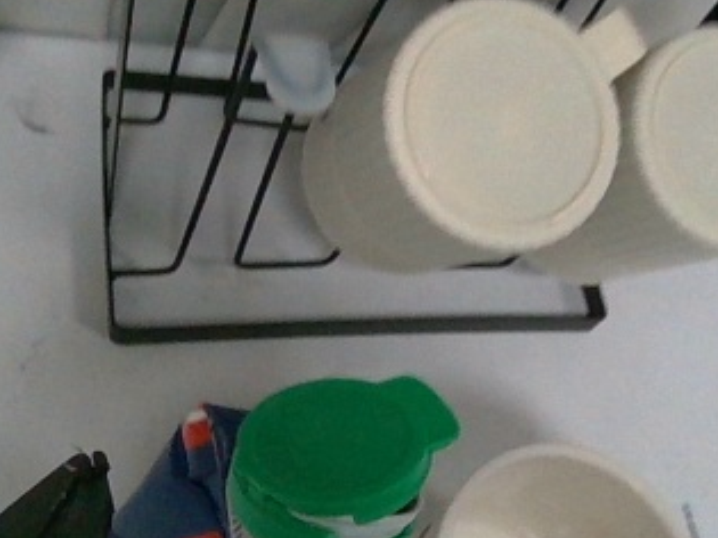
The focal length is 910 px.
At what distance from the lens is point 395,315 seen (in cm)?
40.0

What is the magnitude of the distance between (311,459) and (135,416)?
224 mm

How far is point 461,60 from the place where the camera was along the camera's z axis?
255 millimetres

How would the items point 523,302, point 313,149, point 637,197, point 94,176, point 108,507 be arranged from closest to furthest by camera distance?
point 108,507
point 637,197
point 313,149
point 94,176
point 523,302

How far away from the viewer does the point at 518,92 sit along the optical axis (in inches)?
10.19

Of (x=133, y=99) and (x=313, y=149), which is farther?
(x=133, y=99)

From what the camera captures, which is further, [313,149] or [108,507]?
[313,149]

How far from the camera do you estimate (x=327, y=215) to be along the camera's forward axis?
320 millimetres

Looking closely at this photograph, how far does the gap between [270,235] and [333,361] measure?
2.39 inches

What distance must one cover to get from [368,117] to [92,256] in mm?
162

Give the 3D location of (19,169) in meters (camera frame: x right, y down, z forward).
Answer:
(-0.141, -0.041, 0.380)

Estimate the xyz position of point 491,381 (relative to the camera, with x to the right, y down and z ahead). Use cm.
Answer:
(5.9, 5.0, 40.3)

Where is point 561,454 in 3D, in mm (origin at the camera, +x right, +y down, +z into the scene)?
(65, 60, 292)

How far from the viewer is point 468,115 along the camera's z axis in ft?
0.83

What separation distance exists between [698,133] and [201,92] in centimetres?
23.0

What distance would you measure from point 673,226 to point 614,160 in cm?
3.1

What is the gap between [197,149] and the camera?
0.41m

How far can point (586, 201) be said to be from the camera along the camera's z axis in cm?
26.3

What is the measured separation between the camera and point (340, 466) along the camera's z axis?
13.8cm

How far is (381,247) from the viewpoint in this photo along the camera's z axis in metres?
0.30

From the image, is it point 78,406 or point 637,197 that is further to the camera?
point 78,406

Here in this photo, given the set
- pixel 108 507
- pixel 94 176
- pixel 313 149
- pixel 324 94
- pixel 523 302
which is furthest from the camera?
pixel 523 302

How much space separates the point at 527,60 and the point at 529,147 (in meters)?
0.03
